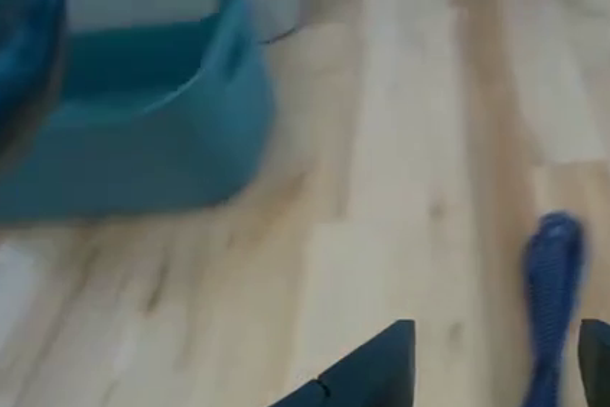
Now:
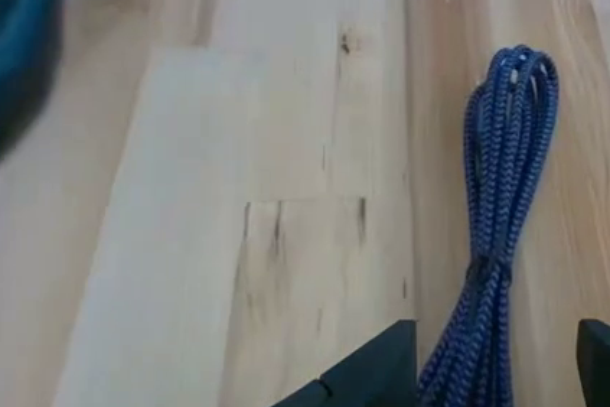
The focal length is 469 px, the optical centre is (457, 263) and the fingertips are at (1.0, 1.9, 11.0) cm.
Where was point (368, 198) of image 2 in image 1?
[459, 322]
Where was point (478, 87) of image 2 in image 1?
[529, 240]
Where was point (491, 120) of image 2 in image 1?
[540, 266]
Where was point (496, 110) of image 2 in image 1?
[543, 259]
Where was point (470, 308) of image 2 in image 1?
[532, 404]
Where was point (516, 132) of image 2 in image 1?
[559, 274]
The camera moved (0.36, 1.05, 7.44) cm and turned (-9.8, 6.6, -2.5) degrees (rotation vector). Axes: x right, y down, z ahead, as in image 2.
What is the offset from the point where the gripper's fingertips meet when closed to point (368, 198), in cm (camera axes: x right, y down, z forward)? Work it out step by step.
In image 1: (459, 322)
Lens distortion: small
With the camera's turn undone = (459, 322) rotated by (9.8, -6.6, 2.5) degrees = (404, 240)
Shift in y = 240 - 198 = 42 px
Pixels from centre = 240 - 263 = -23 px
Depth = (focal length × move down - pixels from centre × move ahead) / shift = (469 × 1.05 - (-23) × 7.44) / 42 = (492.45 - (-171.12)) / 42 = 663.57 / 42 = 15.8 cm
Right of the camera = (x - centre x) × depth / focal length = (368 - 457) × 15.8 / 469 = -3.0 cm
Down from the camera = (y - centre y) × depth / focal length = (198 - 263) × 15.8 / 469 = -2.2 cm
Offset = (right, down, depth) - fingertips = (-3.0, -2.2, 15.8) - (1.0, 1.9, 11.0) = (-4.0, -4.1, 4.8) cm
Between the fingers? no
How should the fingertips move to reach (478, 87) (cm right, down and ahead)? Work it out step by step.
In image 1: (529, 240)
Lens distortion: small
With the camera's turn undone = (529, 240) rotated by (9.8, -6.6, 2.5) degrees = (478, 161)
Shift in y = 161 - 87 = 74 px
Pixels from centre = 161 - 263 = -102 px
Depth = (focal length × move down - pixels from centre × move ahead) / shift = (469 × 1.05 - (-102) × 7.44) / 74 = (492.45 - (-758.88)) / 74 = 1251.33 / 74 = 16.9 cm
Right of the camera = (x - centre x) × depth / focal length = (478 - 457) × 16.9 / 469 = 0.8 cm
Down from the camera = (y - centre y) × depth / focal length = (87 - 263) × 16.9 / 469 = -6.3 cm
Offset = (right, down, depth) - fingertips = (0.8, -6.3, 16.9) - (1.0, 1.9, 11.0) = (-0.2, -8.2, 5.9) cm
Between the fingers? no
